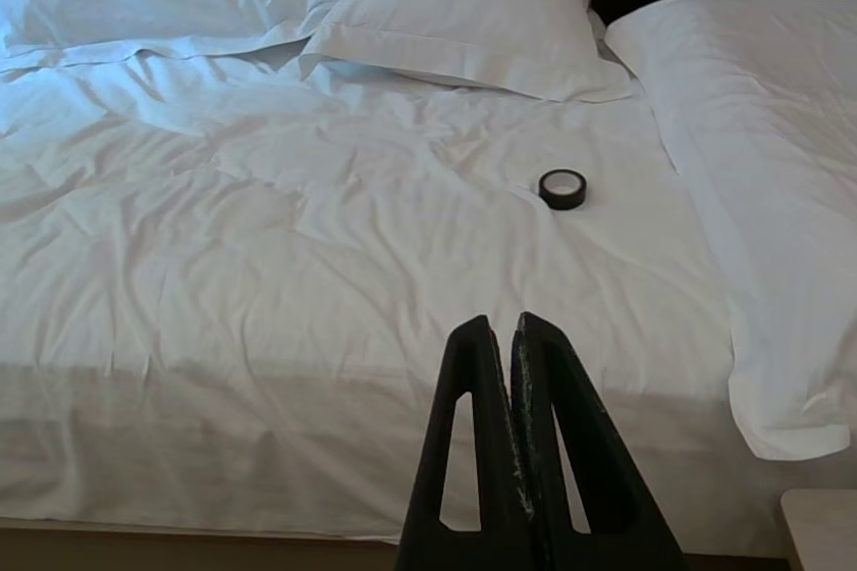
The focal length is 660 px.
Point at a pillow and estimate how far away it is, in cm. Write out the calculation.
Position in the image: (480, 39)
Opposite edges: (307, 46), (596, 46)
Span in the image = 596 − 307 = 289 px
Actual span ≈ 43.8 cm
Distance = focal length × actual span / span in the image = 660 × 43.8 / 289 = 100.0 cm
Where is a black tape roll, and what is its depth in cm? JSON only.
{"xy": [561, 187], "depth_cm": 77.9}
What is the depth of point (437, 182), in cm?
79.5
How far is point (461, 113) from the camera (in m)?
0.940
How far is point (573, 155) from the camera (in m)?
0.852
